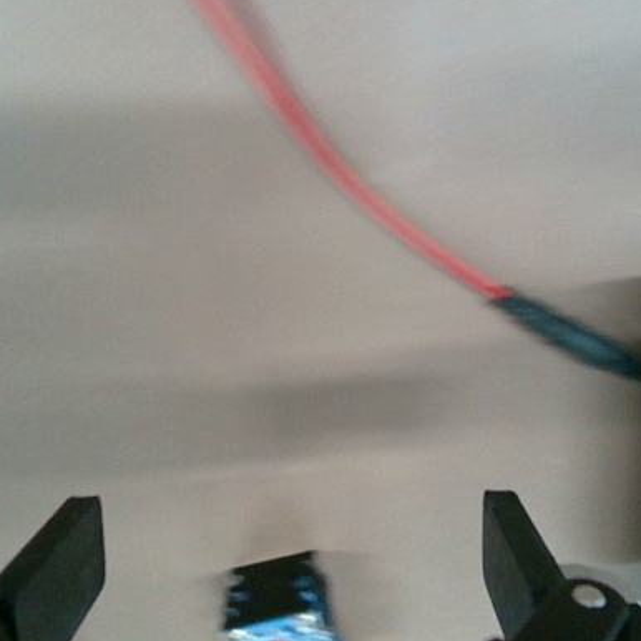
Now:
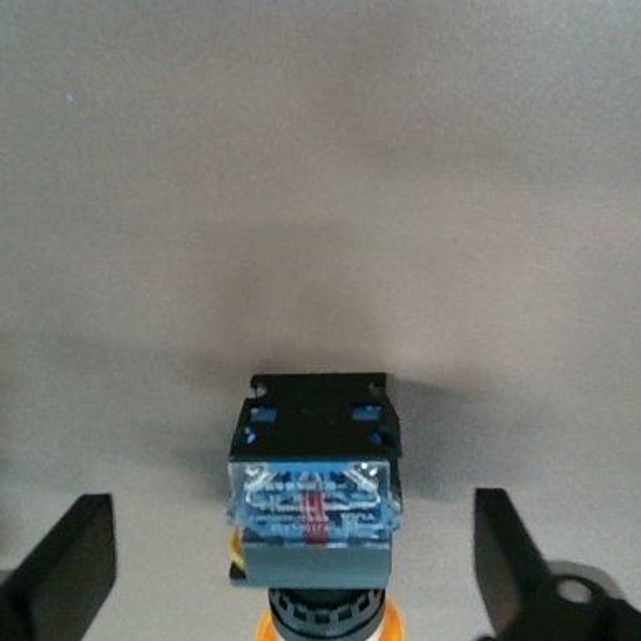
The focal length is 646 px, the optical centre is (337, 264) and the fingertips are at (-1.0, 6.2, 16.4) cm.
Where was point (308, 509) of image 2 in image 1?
out of view
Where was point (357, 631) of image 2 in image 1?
out of view
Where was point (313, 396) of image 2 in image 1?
[270, 577]
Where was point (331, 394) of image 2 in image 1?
[280, 573]
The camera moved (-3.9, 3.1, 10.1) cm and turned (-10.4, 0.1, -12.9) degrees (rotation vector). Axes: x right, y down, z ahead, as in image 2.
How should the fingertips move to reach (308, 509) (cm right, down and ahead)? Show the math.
Match in image 1: out of view, so can't triangulate
Depth ~ 13.3 cm
Right of the camera = (x - centre x) * depth / focal length = (308 - 337) * 13.3 / 646 = -0.6 cm
Down from the camera = (y - centre y) * depth / focal length = (509 - 264) * 13.3 / 646 = 5.0 cm
From the fingertips = (right, down, depth) - fingertips = (-0.6, 5.0, 13.3) - (-1.0, 6.2, 16.4) = (0.4, -1.2, -3.1) cm
If I closed now, would that point be between the fingertips? maybe
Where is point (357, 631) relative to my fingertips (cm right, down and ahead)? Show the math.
Match in image 1: out of view, so can't triangulate
Depth ~ 15.2 cm
Right of the camera = (x - centre x) * depth / focal length = (357 - 337) * 15.2 / 646 = 0.5 cm
Down from the camera = (y - centre y) * depth / focal length = (631 - 264) * 15.2 / 646 = 8.6 cm
From the fingertips = (right, down, depth) - fingertips = (0.5, 8.6, 15.2) - (-1.0, 6.2, 16.4) = (1.5, 2.4, -1.2) cm
If I closed now, would that point be between the fingertips? no
